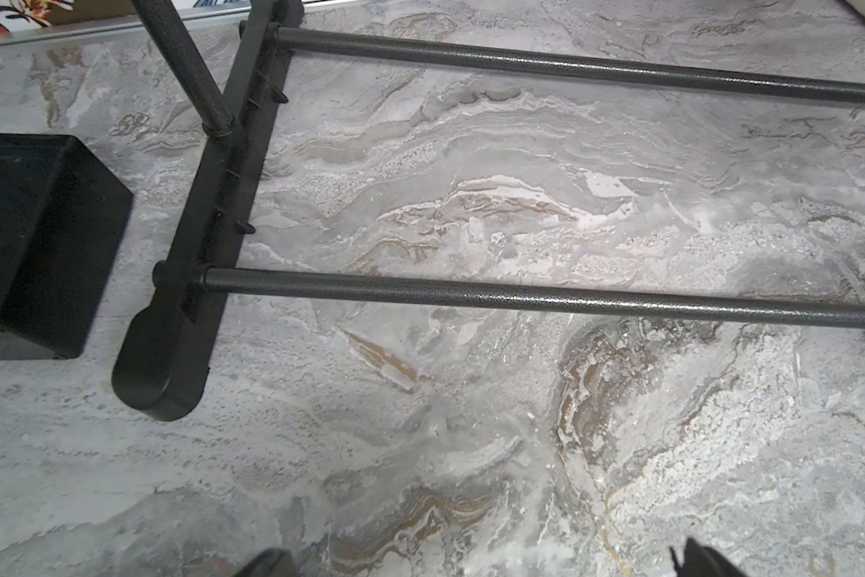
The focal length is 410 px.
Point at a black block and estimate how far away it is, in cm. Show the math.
Location: (5, 246)
Opposite edges: (20, 134), (20, 359)
Size in the image = 359 - 134 = 225 px
True size ~ 10.5 cm
Distance = focal length * true size / size in the image = 410 * 10.5 / 225 = 19.1 cm
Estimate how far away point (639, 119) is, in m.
0.314
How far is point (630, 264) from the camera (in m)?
0.264
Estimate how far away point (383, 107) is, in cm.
29.6
